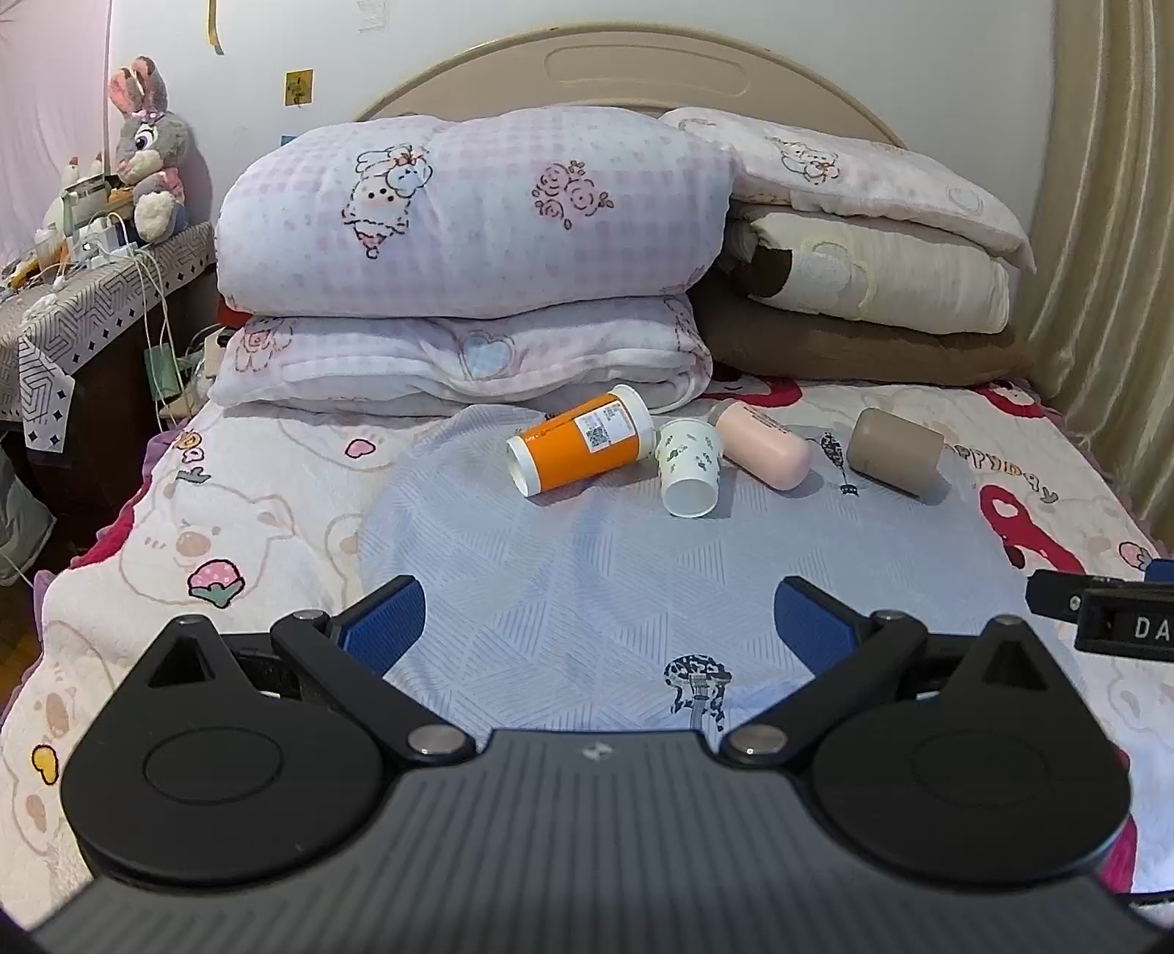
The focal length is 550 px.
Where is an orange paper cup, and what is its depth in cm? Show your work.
Position in the image: (609, 432)
Edge pixels: (564, 412), (595, 475)
Apparent span = √((595 − 564)² + (475 − 412)²) = 70 px
Physical span ≈ 6.8 cm
Distance = focal length × physical span ÷ apparent span = 550 × 6.8 ÷ 70 = 53.4 cm
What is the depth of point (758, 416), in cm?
56.6
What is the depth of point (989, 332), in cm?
73.7
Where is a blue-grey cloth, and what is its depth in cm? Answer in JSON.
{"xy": [580, 607], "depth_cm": 42.6}
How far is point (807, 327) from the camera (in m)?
0.747
